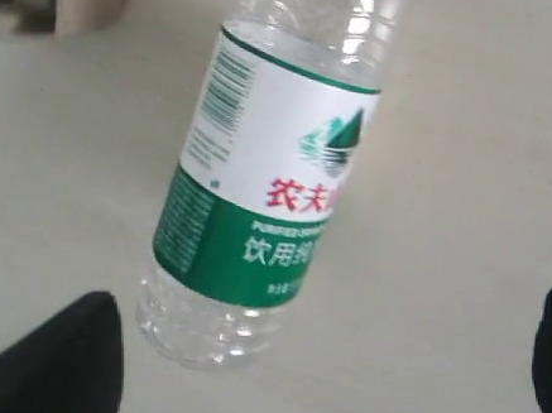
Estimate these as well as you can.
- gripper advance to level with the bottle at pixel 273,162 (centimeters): 9.6
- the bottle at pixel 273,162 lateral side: left
